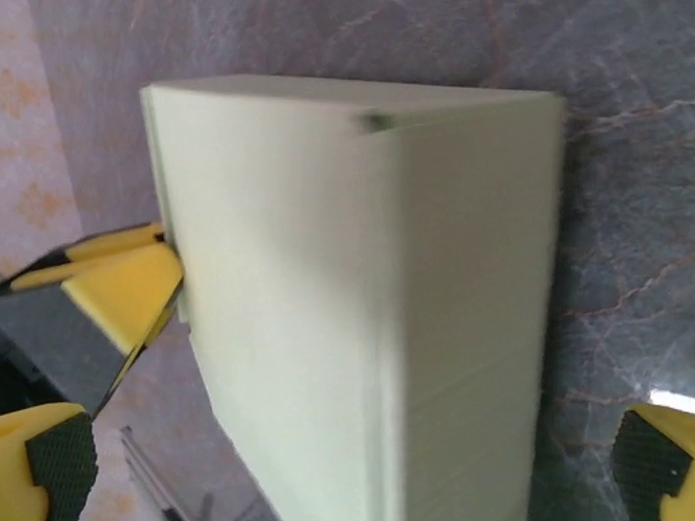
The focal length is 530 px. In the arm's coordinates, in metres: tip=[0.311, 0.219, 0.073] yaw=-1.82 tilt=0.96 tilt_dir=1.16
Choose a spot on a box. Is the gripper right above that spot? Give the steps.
Box: pixel (346, 315)
Spot straight below the gripper: (374, 417)
Gap right in the picture ~ -0.009 m
Gap up in the picture ~ 0.016 m
Picture right, in the arm's axes = (cos(yaw), sin(yaw)) = (cos(-1.82), sin(-1.82)) = (-0.247, -0.969)
Picture up, in the arm's axes = (-sin(yaw), cos(yaw)) = (0.969, -0.247)
Move = gap right * picture right + gap up * picture up = -0.009 * (-0.247, -0.969) + 0.016 * (0.969, -0.247) = (0.018, 0.005) m
New position = tip + move = (0.311, 0.219) + (0.018, 0.005) = (0.329, 0.224) m
Distance to move = sqrt(0.018**2 + 0.005**2) = 0.019 m
Lined up (within 0.02 m)? 0.019 < 0.02, so yes
